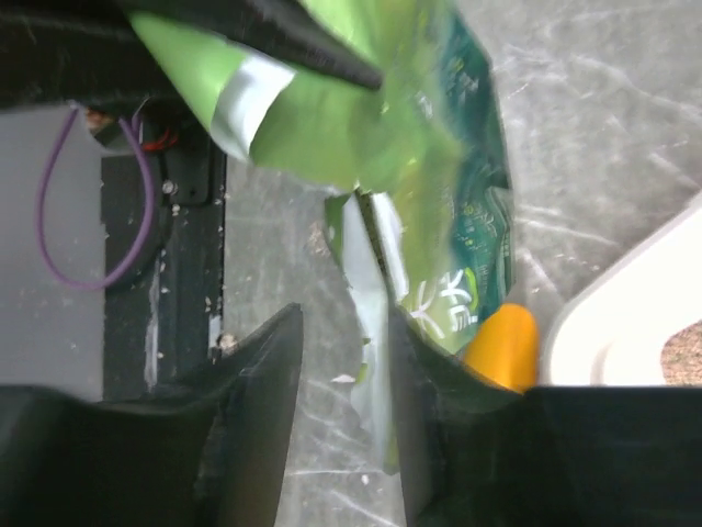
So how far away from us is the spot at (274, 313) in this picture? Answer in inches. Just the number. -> 15
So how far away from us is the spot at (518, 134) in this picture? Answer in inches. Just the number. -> 14
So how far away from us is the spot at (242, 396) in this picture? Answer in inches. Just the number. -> 3
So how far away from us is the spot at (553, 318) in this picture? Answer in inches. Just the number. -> 14
